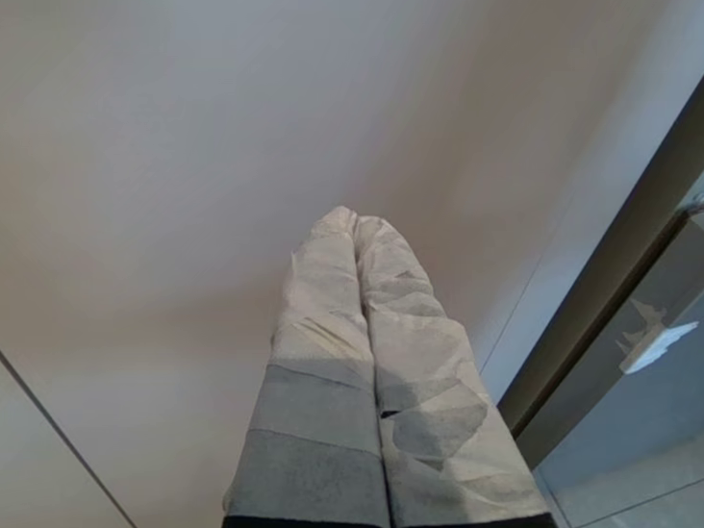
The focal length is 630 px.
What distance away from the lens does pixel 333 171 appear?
0.368m

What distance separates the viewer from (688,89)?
1.419 feet

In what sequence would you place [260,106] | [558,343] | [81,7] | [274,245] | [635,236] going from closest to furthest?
[81,7] < [260,106] < [274,245] < [635,236] < [558,343]

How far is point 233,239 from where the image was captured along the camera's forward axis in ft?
1.263

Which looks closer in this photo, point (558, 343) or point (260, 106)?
point (260, 106)

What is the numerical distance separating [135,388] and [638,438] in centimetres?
84.8

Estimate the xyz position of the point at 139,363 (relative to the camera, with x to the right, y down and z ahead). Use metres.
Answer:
(-0.162, 0.075, 0.464)

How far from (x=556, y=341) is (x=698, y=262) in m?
0.251

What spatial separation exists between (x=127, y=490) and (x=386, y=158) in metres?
0.501

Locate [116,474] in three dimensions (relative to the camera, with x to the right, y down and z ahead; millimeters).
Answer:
(-242, 216, 621)

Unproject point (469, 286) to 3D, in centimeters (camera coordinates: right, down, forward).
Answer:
(9.9, 1.9, 54.6)

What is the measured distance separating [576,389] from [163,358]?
542 millimetres

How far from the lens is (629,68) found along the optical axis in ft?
1.277

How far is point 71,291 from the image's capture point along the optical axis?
1.225ft

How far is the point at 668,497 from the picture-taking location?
3.873ft

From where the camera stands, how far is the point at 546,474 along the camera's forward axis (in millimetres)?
1034

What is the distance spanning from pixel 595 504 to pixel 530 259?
813mm

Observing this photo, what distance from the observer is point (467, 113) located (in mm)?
369

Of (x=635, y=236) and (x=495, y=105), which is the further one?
(x=635, y=236)

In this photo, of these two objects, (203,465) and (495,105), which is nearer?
(495,105)

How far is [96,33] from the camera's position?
0.827 ft

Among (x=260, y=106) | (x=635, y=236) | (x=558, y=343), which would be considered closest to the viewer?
(x=260, y=106)

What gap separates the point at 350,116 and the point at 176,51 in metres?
0.102
